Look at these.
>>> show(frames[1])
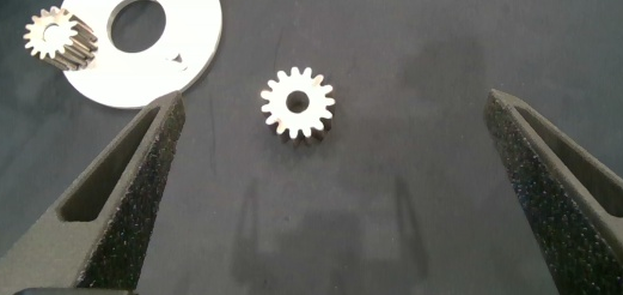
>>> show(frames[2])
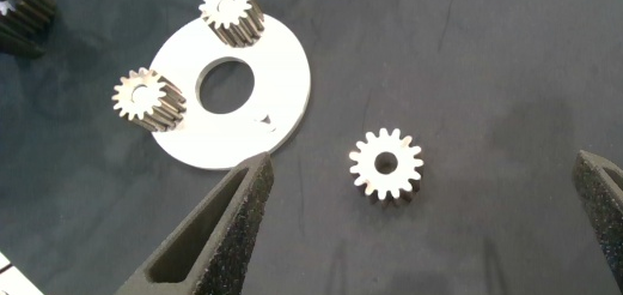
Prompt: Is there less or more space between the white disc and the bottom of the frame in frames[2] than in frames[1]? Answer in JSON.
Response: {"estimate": "less"}

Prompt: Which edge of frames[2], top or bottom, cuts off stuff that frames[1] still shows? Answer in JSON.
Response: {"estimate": "bottom"}

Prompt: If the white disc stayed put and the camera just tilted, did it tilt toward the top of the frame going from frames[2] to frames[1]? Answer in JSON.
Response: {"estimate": "no"}

